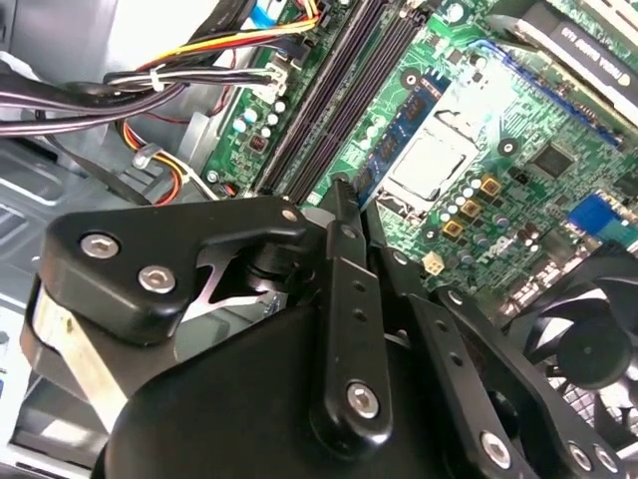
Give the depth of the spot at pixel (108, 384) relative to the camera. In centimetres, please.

6.7 cm

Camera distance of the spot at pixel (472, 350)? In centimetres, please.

10.9 cm

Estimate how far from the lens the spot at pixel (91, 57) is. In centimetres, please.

24.8 cm

